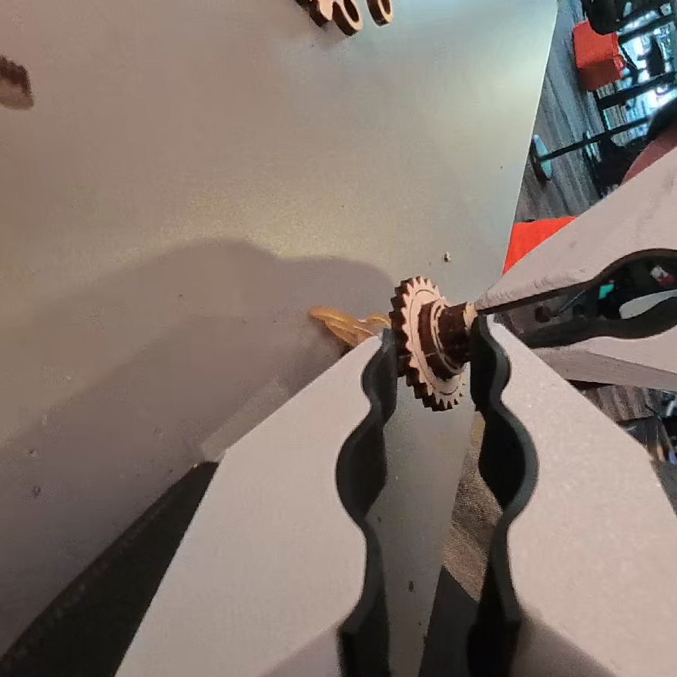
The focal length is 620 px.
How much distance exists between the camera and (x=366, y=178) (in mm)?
206

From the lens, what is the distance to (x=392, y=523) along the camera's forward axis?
0.17 meters

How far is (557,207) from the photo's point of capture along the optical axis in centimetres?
312.1

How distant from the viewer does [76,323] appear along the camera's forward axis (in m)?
0.12

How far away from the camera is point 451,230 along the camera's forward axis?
0.25 m

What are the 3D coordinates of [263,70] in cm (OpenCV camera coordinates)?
(-1.7, -6.8, 17.5)

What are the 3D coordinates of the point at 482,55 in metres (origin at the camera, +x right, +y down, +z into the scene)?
(0.079, -0.146, 0.334)

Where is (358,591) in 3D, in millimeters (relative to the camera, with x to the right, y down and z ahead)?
(3, 30, 71)

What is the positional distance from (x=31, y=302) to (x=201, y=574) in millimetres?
56

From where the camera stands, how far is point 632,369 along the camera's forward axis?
5.59 inches

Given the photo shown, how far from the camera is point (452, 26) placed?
0.31 metres

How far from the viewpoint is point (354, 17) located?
0.22 metres

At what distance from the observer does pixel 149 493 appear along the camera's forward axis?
0.12m
